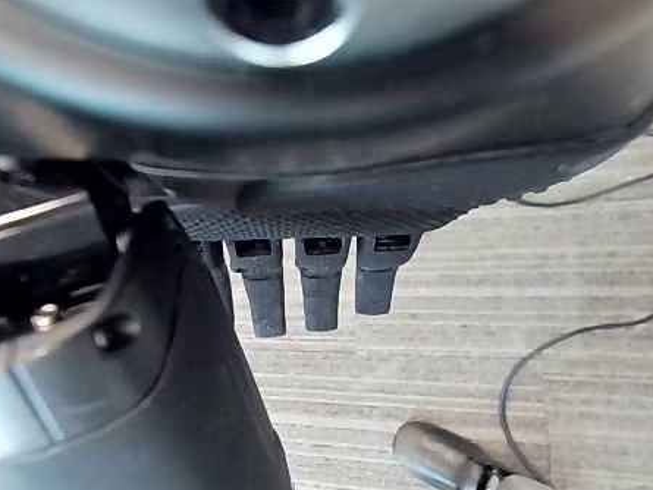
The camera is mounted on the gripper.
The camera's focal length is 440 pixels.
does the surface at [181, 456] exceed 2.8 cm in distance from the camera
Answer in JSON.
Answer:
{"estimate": true}
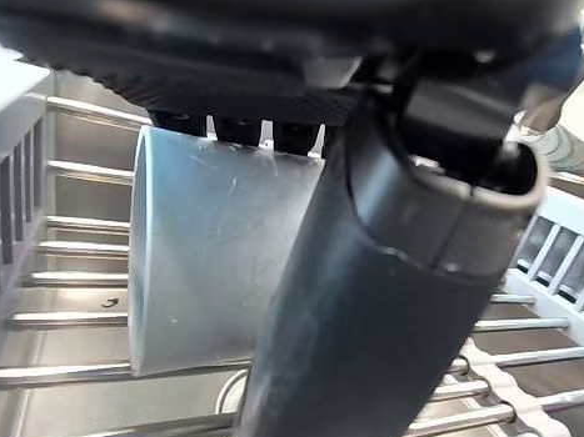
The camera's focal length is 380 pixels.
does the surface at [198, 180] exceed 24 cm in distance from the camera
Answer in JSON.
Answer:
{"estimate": false}
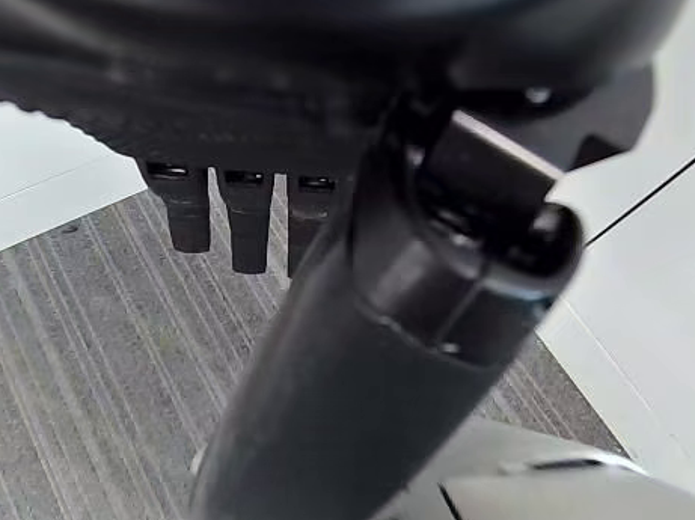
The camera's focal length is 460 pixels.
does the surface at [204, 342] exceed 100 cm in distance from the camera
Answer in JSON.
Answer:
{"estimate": false}
